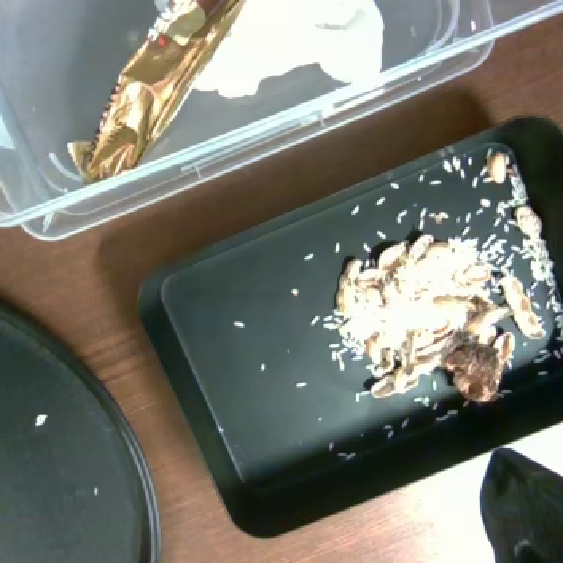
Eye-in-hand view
the black rectangular tray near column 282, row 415 side relative to gripper (left/right): Right
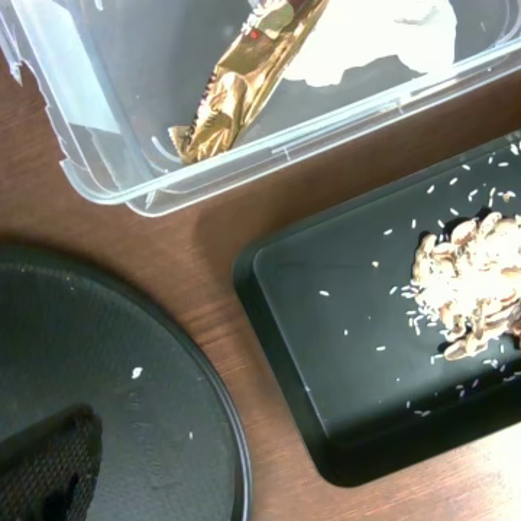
the black rectangular tray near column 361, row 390 side relative to gripper (left/right): Right
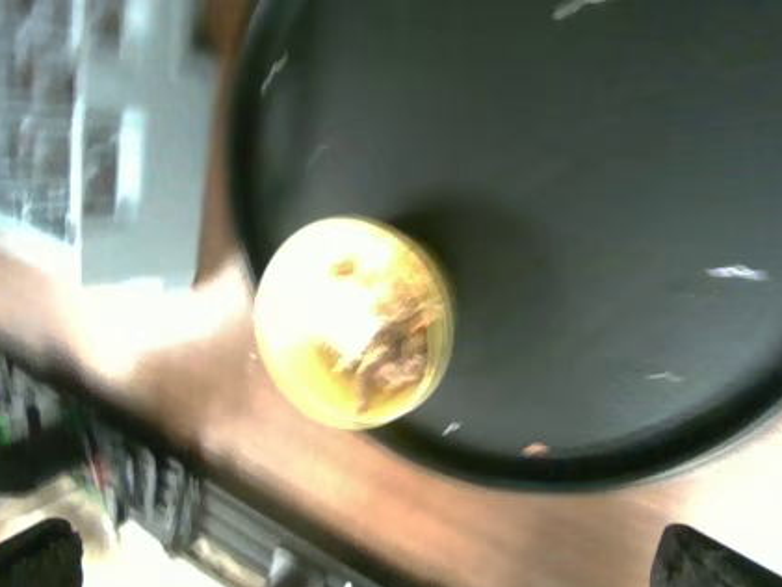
the yellow bowl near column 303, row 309 side relative to gripper (left/right): Left
